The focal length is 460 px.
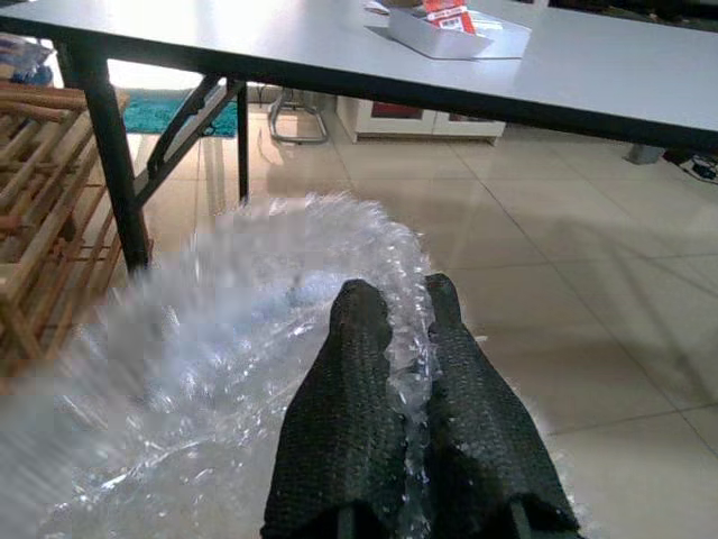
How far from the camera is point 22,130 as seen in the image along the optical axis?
771mm

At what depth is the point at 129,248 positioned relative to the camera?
64.4cm

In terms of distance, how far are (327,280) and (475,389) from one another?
0.07 metres

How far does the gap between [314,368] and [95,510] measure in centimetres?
5.9

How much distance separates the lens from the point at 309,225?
5.40 inches

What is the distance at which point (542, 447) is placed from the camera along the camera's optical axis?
6.1 centimetres

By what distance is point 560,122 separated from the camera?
1.421 ft

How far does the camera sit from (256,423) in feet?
0.35

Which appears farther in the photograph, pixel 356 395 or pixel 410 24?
pixel 410 24

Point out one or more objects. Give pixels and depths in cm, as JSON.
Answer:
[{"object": "bubble wrap", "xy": [224, 359], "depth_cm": 12.3}]

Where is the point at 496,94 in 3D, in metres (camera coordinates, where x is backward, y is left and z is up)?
(-0.430, -0.132, 0.163)

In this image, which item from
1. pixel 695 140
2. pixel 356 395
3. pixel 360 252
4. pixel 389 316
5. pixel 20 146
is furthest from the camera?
pixel 20 146

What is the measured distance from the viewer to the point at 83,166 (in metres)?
0.71

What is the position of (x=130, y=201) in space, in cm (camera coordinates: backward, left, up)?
(-60.6, 30.5, 8.6)

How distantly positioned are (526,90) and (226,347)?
43.5 cm

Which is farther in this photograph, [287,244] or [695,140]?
[695,140]

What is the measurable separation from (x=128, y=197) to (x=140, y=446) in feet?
1.88

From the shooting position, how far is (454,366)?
0.223ft
